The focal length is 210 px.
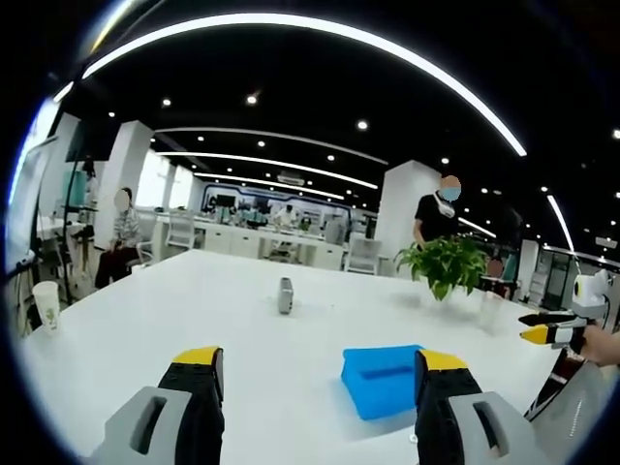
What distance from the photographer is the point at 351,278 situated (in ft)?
3.591

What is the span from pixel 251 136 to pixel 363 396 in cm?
431.9

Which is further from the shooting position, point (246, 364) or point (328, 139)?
point (328, 139)

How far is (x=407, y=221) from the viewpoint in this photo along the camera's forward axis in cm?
287.9

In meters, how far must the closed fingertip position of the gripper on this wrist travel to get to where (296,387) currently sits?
0.203

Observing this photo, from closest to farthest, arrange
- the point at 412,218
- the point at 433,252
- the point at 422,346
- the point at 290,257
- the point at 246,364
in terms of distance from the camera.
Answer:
the point at 246,364 < the point at 422,346 < the point at 433,252 < the point at 412,218 < the point at 290,257

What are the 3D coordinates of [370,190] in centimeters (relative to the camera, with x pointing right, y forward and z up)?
(128.8, 513.9, 165.4)

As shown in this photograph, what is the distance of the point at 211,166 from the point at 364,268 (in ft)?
16.527

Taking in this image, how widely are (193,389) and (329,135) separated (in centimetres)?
363.8

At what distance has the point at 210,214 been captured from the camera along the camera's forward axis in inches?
189.60

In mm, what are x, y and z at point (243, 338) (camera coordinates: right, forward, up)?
(-152, 354, -167)

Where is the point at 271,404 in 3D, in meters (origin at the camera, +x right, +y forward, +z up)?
(-0.066, 0.210, -0.200)

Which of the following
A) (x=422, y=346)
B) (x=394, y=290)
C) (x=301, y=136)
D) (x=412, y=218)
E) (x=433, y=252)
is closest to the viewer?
(x=422, y=346)

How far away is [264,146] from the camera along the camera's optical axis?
3890mm

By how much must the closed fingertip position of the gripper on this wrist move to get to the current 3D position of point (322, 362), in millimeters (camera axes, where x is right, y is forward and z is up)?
(-3, 216, -140)

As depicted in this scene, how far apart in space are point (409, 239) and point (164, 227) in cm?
359.2

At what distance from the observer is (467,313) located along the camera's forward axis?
73.5cm

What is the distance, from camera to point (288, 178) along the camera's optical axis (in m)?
5.067

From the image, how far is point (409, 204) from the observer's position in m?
2.864

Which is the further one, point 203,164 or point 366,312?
point 203,164

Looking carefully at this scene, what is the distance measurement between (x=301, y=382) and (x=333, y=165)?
4.832 meters

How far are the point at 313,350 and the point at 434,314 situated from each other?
21.81 inches

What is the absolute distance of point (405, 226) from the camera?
288.2cm

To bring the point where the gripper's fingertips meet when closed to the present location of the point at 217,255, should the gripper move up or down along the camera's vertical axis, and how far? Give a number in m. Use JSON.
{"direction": "up", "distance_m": 0.046}

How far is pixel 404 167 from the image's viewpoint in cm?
309.5

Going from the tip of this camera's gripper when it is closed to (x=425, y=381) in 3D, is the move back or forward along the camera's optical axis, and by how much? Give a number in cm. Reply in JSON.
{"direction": "back", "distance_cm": 4.1}

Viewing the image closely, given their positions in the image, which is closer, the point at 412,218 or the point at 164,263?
the point at 164,263
